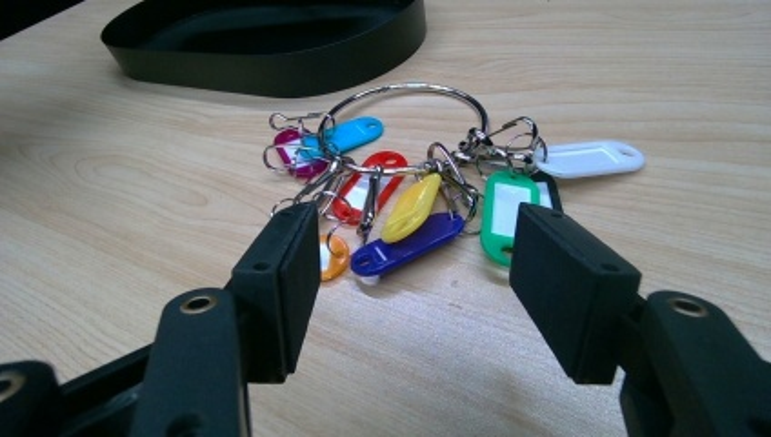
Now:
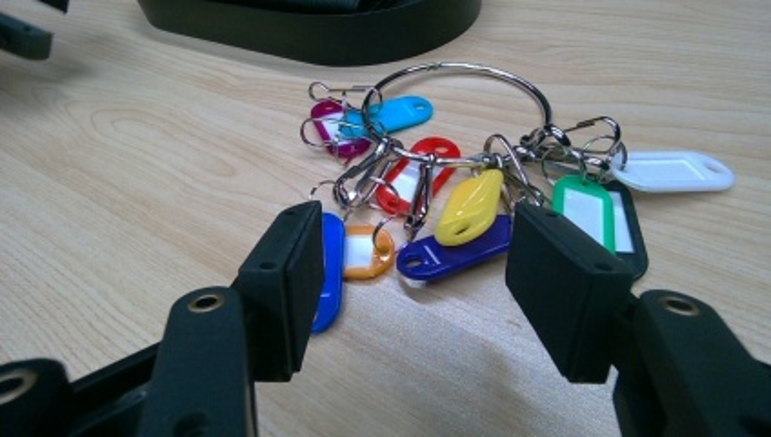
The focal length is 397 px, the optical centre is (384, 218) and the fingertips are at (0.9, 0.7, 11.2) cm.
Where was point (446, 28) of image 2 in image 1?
[394, 54]
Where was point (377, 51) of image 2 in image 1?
[331, 81]
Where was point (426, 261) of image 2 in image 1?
[375, 259]
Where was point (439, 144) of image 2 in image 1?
[389, 157]
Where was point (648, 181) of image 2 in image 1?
[567, 169]
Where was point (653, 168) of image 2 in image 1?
[574, 157]
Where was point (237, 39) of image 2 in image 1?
[206, 82]
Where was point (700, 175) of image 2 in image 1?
[615, 160]
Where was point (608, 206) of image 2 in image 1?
[535, 195]
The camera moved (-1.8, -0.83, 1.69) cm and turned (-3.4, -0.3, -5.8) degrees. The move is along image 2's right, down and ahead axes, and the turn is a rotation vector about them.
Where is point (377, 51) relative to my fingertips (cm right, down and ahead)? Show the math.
Same point in image 1: (331, 81)
Lens distortion: small
With the camera's turn undone = (331, 81) rotated by (3.4, 0.3, 5.8) degrees = (348, 49)
Shift in x = 348 - 377 = -29 px
Pixels from centre = 348 - 384 = -36 px
Depth = (focal length · move right - pixels from centre · move ahead) / shift = (397 · (-1.8) - (-36) · 1.69) / (-29) = (-714.6 - (-60.84)) / (-29) = -653.76 / (-29) = 22.5 cm
Right of the camera = (x - centre x) · depth / focal length = (377 - 384) · 22.5 / 397 = -0.4 cm
Down from the camera = (y - centre y) · depth / focal length = (51 - 218) · 22.5 / 397 = -9.5 cm
Offset = (right, down, depth) - fingertips = (-0.4, -9.5, 22.5) - (0.9, 0.7, 11.2) = (-1.3, -10.2, 11.3) cm
Would closing now pinch that exact spot? no
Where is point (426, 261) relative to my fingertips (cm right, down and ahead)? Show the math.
Same point in image 1: (375, 259)
Lens distortion: small
With the camera's turn undone = (375, 259) rotated by (3.4, 0.3, 5.8) degrees = (374, 234)
Shift in x = 374 - 426 = -52 px
Pixels from centre = 374 - 384 = -10 px
Depth = (focal length · move right - pixels from centre · move ahead) / shift = (397 · (-1.8) - (-10) · 1.69) / (-52) = (-714.6 - (-16.9)) / (-52) = -697.7 / (-52) = 13.4 cm
Right of the camera = (x - centre x) · depth / focal length = (426 - 384) · 13.4 / 397 = 1.4 cm
Down from the camera = (y - centre y) · depth / focal length = (261 - 218) · 13.4 / 397 = 1.5 cm
Offset = (right, down, depth) - fingertips = (1.4, 1.5, 13.4) - (0.9, 0.7, 11.2) = (0.5, 0.8, 2.2) cm
Would closing now pinch that exact spot? no
